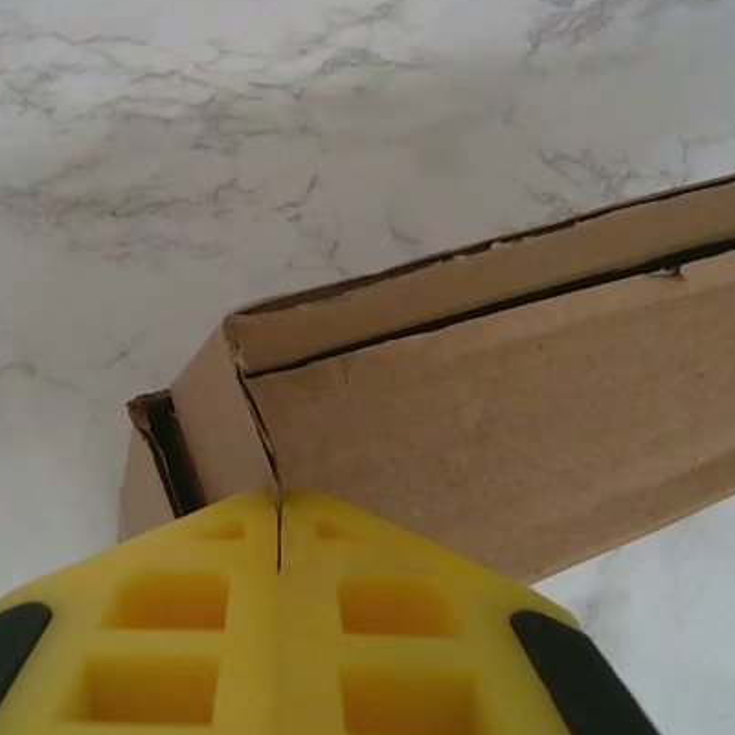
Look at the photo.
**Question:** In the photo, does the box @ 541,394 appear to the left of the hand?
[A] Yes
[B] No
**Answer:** B

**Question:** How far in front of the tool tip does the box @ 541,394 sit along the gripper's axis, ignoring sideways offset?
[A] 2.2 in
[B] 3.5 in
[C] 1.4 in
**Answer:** C

